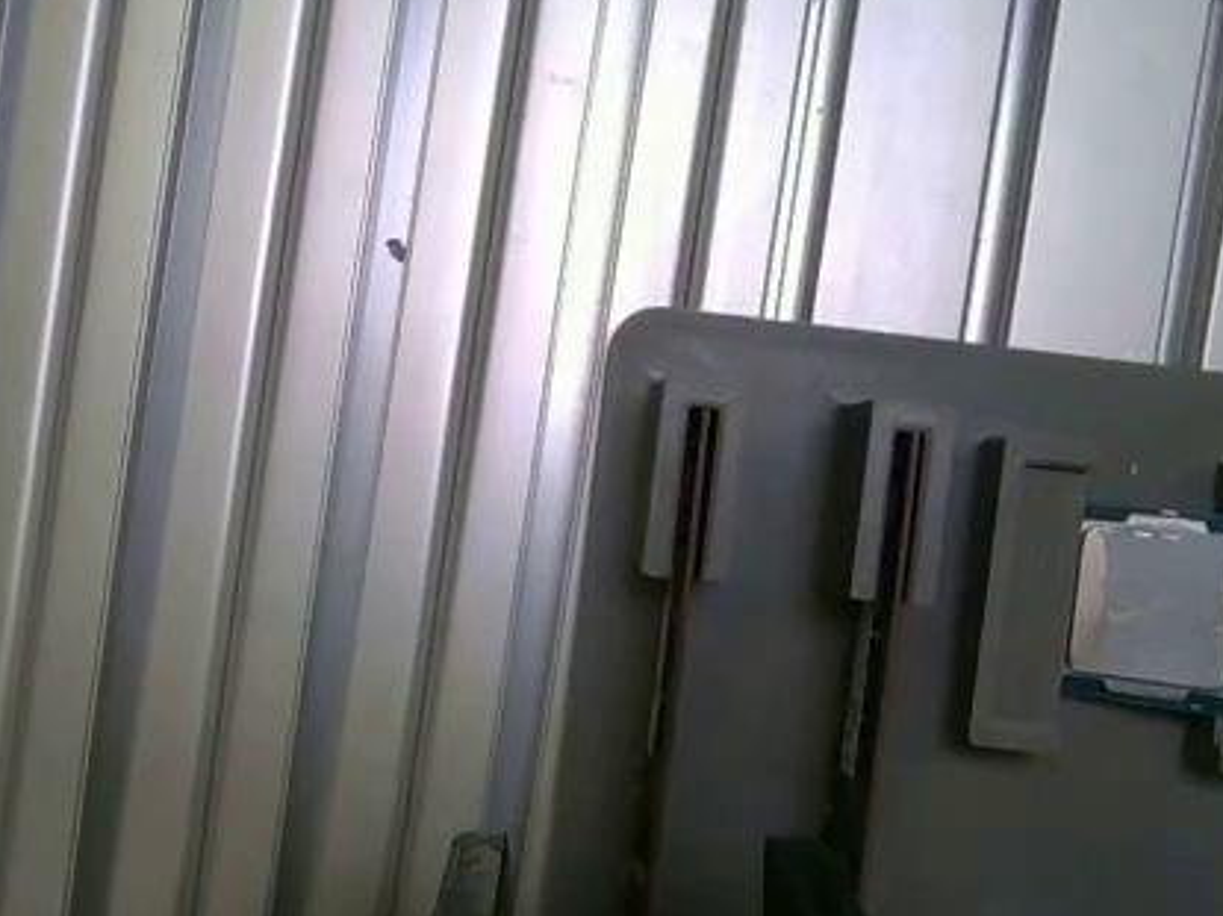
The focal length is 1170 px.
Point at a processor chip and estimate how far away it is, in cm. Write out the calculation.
Position in the image: (1174, 587)
Edges: (1158, 707), (1181, 517)
Size in pixels = sqrt((1181 - 1158)^2 + (707 - 517)^2) = 191 px
Actual size: about 3.6 cm
Depth = focal length * actual size / size in pixels = 1170 * 3.6 / 191 = 22.1 cm
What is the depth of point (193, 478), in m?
0.227
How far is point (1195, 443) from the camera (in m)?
0.222
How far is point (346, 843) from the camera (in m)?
0.230
